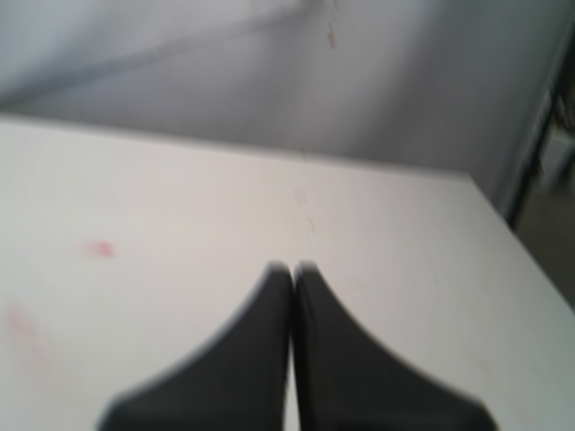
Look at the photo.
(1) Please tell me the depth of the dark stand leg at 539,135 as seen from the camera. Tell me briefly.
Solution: The dark stand leg at 539,135 sits about 967 mm away.
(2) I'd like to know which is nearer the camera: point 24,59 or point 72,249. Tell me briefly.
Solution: Point 72,249, it seems.
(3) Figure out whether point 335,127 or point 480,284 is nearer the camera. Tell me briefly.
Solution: It looks like point 480,284 is nearer.
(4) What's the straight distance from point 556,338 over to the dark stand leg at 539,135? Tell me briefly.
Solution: The distance is about 682 mm.
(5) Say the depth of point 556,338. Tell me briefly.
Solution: Close to 414 mm.
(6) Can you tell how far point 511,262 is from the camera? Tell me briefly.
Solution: Somewhere near 519 mm.
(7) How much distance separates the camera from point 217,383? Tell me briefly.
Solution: Roughly 62 mm from the viewpoint.
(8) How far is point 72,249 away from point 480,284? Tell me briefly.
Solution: 419 mm
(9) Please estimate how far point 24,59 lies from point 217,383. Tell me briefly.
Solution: My estimate is 1069 mm.
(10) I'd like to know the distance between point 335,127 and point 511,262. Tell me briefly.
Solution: 562 mm
